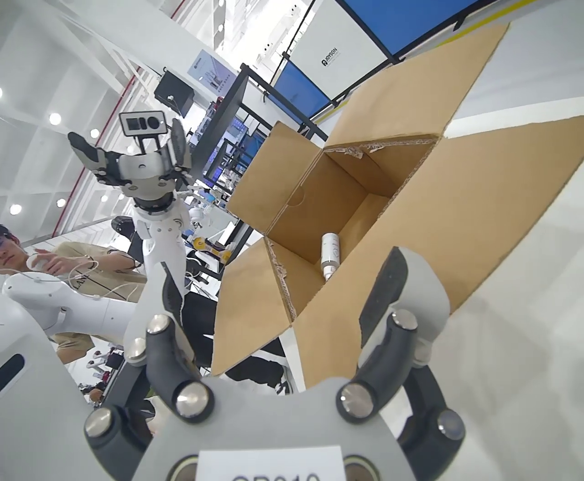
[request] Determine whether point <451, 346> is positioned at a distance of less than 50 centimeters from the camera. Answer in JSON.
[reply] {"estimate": true}
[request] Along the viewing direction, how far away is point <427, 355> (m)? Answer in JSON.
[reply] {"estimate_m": 0.076}
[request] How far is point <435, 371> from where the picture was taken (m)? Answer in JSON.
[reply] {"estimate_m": 0.247}
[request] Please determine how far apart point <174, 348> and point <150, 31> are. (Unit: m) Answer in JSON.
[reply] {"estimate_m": 4.655}
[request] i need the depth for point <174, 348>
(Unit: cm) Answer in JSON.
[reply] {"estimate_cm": 7.2}
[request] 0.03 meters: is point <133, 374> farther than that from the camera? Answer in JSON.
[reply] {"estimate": true}
